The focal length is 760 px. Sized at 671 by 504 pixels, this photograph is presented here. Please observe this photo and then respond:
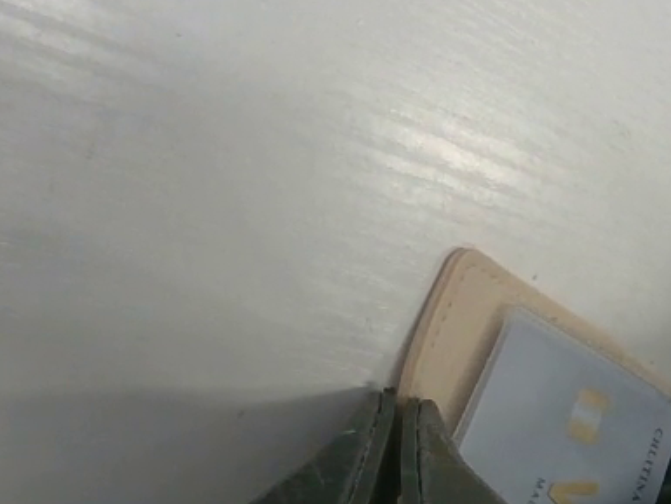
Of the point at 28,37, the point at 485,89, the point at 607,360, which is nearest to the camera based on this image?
the point at 28,37

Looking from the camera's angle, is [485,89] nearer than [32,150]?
No

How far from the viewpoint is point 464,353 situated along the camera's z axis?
0.509ft

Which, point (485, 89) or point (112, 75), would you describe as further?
point (485, 89)

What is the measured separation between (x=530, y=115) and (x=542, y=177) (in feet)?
0.045

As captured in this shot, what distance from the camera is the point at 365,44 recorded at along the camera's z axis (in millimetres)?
136

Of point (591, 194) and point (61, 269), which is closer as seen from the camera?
point (61, 269)

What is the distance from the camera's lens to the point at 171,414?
130 millimetres

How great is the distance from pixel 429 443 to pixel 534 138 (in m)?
0.076

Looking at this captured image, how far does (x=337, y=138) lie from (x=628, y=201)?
0.262 ft

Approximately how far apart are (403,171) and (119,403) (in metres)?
0.065

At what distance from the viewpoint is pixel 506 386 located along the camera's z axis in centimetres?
15.8

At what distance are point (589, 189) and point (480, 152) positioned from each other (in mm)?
34

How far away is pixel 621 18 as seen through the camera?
165 millimetres

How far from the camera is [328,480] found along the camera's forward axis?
3.79 inches

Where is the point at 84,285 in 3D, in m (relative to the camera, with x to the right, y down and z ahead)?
(-0.038, 0.005, 0.120)

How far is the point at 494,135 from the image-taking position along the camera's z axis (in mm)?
153

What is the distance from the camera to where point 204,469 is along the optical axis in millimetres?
134

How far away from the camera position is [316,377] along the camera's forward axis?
14.2 centimetres

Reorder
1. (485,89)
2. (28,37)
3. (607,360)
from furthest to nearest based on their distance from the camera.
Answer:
1. (607,360)
2. (485,89)
3. (28,37)

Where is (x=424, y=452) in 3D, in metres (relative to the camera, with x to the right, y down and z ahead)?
(0.013, 0.029, 0.107)

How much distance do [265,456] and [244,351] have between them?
21mm

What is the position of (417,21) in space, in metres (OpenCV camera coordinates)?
(0.015, -0.041, 0.140)
